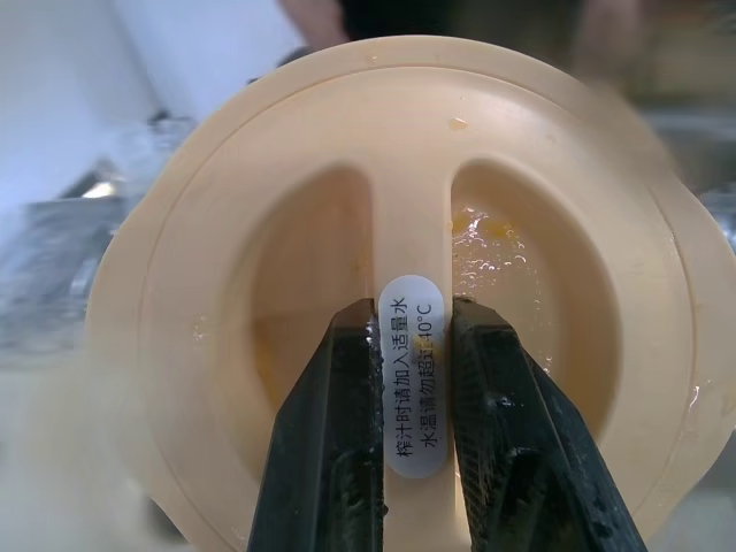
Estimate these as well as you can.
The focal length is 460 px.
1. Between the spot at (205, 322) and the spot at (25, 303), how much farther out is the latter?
36.9 centimetres
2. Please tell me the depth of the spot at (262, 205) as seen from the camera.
10.0 centimetres
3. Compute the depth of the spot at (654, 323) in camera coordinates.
9.8 centimetres
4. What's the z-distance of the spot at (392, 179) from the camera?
9.6 centimetres
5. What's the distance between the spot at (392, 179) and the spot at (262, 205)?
2.9 centimetres
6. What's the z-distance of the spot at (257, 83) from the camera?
10.4 centimetres
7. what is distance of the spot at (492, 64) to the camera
10.4 centimetres
